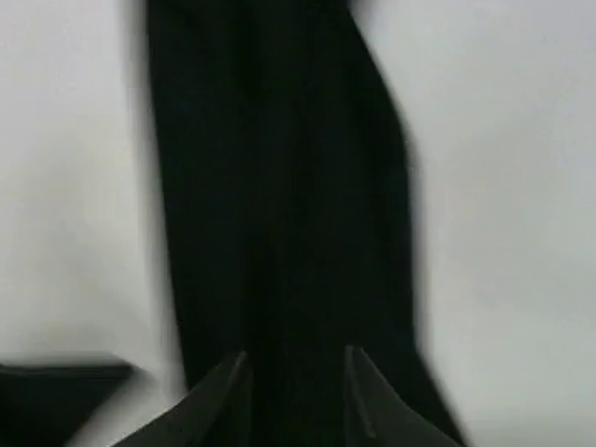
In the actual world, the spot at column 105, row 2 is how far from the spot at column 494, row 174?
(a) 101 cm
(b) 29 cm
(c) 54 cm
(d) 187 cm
b
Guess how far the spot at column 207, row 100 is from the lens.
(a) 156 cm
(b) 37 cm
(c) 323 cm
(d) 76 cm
b
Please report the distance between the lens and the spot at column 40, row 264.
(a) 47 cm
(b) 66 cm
a
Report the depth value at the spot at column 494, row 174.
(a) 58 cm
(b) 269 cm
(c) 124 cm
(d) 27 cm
d
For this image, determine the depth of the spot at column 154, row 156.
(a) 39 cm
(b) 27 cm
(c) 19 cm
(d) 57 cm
a
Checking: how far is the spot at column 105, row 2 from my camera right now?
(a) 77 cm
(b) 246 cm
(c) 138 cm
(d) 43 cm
d
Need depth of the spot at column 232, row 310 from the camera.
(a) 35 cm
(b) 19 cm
a
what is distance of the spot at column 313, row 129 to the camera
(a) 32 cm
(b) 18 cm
a
